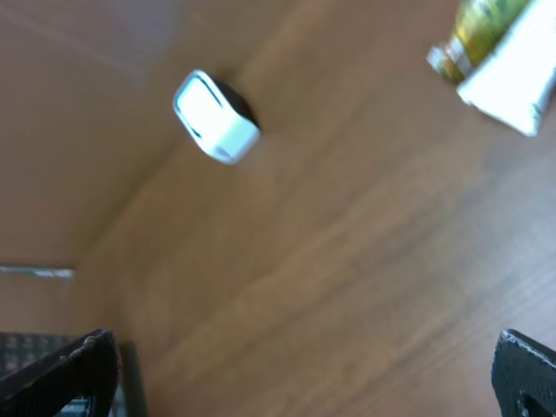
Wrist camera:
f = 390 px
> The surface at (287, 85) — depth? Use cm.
Maybe 61.4 centimetres.
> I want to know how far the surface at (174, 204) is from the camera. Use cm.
78.2 centimetres from the camera.
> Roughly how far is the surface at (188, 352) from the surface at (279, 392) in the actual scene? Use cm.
approx 21.4 centimetres
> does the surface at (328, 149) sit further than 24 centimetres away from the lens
Yes.
